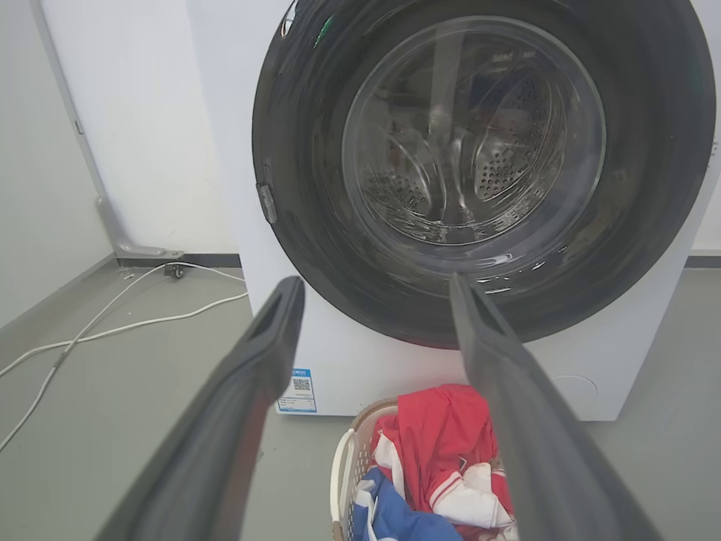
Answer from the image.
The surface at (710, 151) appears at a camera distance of 329 mm.
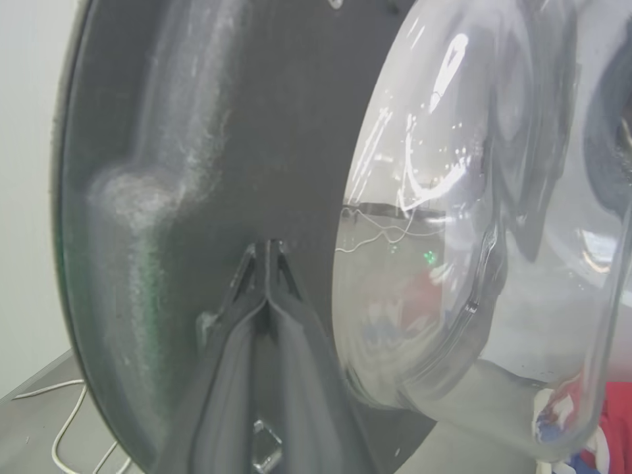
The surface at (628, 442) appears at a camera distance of 417 mm.
